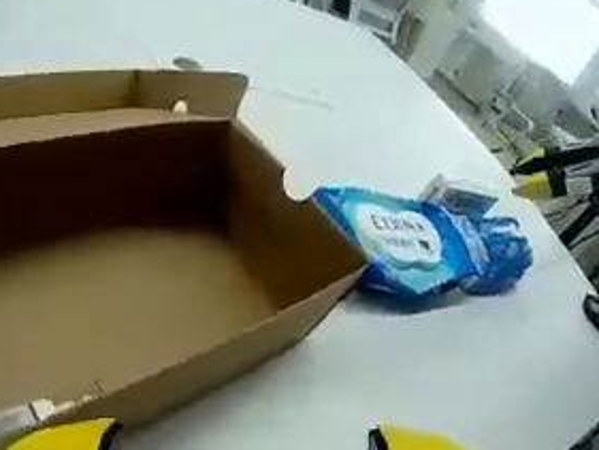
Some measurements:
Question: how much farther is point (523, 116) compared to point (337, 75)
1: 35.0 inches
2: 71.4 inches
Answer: 2

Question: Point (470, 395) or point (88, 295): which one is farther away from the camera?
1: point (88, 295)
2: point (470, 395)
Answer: 2

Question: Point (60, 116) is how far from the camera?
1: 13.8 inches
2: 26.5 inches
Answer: 1

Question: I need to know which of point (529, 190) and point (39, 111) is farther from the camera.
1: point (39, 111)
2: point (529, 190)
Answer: 2

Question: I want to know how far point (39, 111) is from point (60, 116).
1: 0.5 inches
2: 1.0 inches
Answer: 2

